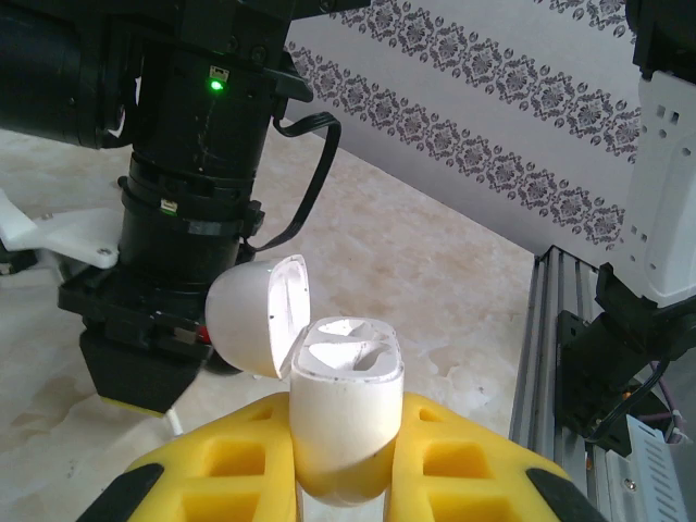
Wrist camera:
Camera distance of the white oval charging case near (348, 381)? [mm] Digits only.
68
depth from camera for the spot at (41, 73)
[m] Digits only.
0.149
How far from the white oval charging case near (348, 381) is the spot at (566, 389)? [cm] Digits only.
43.3
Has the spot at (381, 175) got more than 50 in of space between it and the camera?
No
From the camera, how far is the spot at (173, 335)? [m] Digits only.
0.192
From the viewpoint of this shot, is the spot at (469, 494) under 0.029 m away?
No
